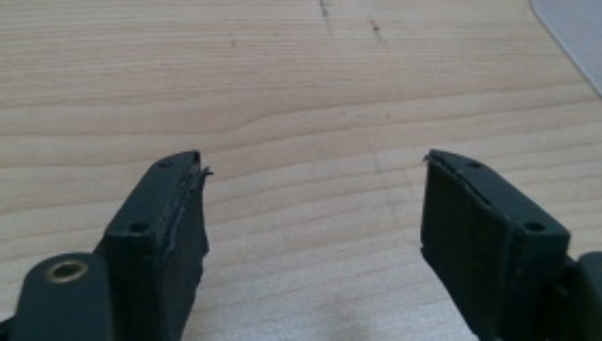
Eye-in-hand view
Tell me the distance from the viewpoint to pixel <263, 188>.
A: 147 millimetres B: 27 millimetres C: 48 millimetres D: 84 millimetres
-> A
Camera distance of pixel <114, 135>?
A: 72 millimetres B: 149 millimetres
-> B
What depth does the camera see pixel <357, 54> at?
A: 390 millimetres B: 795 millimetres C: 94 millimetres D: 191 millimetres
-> D
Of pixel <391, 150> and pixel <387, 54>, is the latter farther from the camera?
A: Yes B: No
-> A
